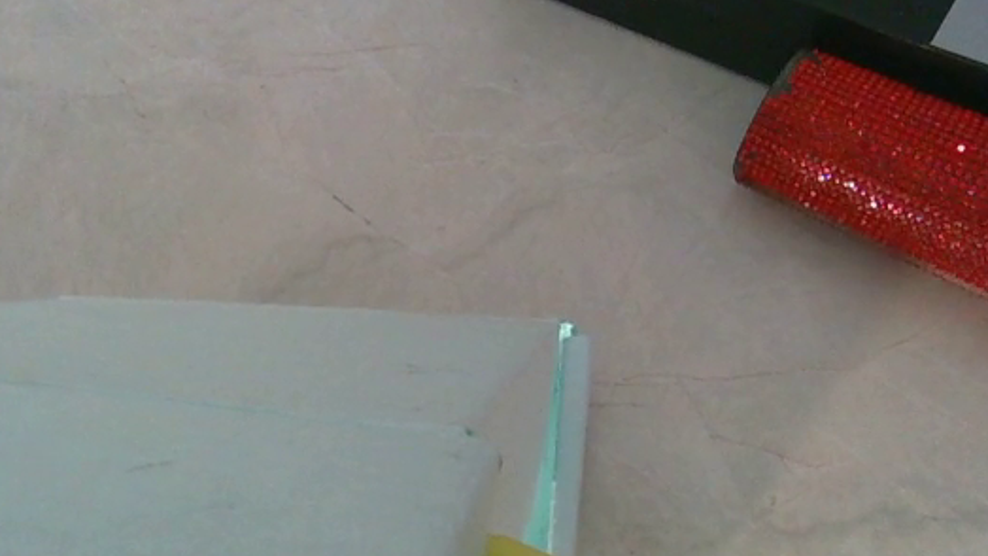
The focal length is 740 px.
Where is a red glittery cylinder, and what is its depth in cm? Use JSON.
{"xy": [922, 191], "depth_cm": 17.1}
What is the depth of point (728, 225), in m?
0.212
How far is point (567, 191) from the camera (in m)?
0.226
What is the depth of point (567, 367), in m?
0.208
